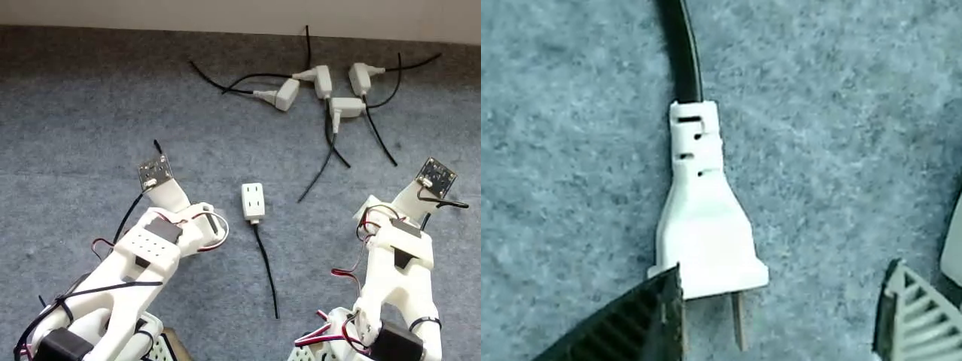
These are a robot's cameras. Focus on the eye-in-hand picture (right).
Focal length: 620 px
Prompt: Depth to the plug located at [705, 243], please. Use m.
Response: Roughly 0.125m

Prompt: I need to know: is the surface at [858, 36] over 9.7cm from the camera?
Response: Yes

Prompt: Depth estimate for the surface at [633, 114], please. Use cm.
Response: Roughly 12.4cm

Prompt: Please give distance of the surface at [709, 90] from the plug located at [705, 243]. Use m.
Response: Roughly 0.031m

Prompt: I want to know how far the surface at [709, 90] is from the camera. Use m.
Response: Roughly 0.128m

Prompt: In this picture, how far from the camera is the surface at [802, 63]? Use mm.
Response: Roughly 132mm

